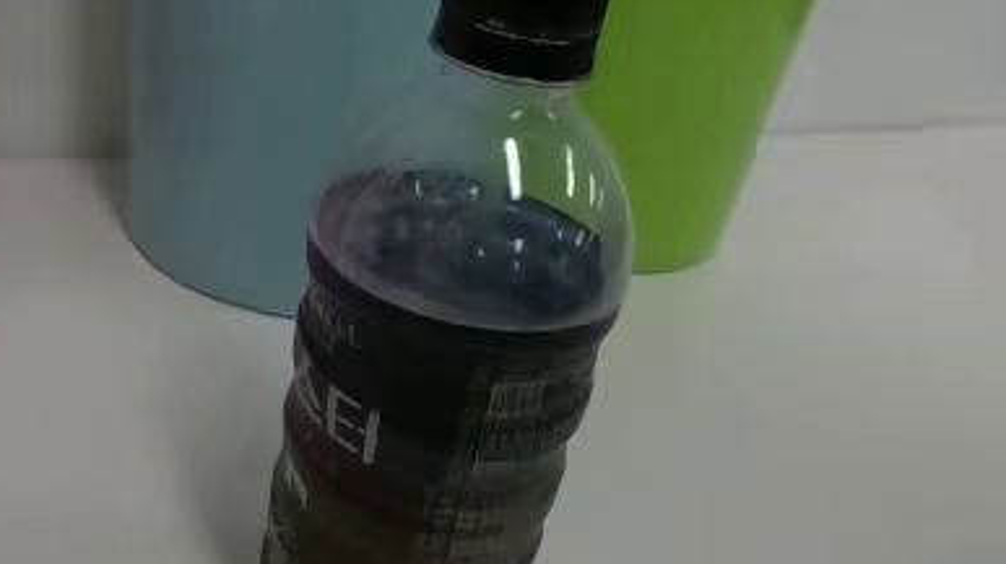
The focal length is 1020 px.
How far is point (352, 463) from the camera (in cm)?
21.9
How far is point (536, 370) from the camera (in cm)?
20.2
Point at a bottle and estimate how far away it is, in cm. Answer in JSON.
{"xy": [461, 287], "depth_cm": 19.2}
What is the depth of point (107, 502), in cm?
30.5
